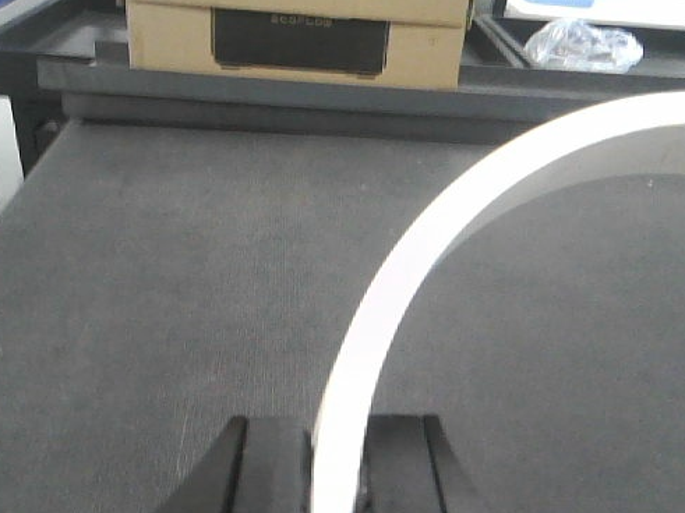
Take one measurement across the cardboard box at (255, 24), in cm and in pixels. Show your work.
Real size: about 45.0 cm
Edge pixels: (129, 24), (466, 24)
Size in the image = 466 - 129 = 337 px
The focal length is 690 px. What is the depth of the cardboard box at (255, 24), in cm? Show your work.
Distance from the camera = focal length * real size / size in the image = 690 * 45.0 / 337 = 92.1 cm
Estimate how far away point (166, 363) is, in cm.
55.6
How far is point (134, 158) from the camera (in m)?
0.881
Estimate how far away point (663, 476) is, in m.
0.497
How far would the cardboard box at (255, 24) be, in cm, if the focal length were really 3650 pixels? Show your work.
Distance from the camera = focal length * real size / size in the image = 3650 * 45.0 / 337 = 487.4 cm
